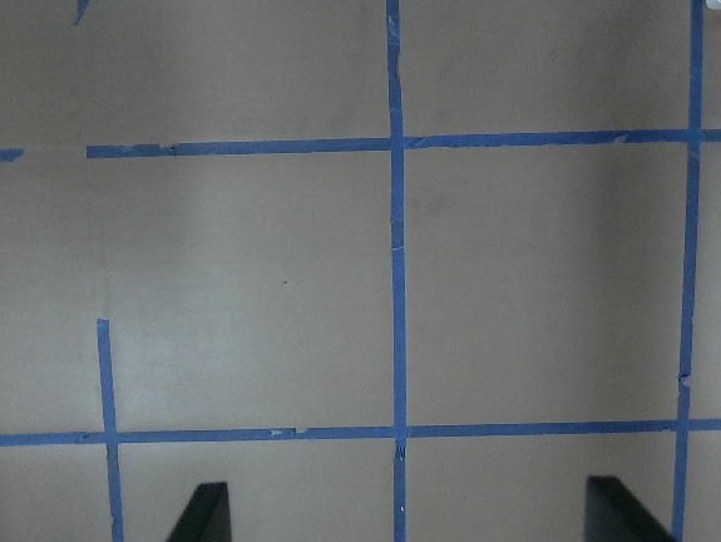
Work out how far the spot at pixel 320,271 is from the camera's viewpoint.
0.484 m
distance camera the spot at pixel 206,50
0.467 m
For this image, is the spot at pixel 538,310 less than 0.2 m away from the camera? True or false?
false
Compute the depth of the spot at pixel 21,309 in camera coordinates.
0.488 m
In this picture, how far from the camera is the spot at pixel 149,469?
0.501 m
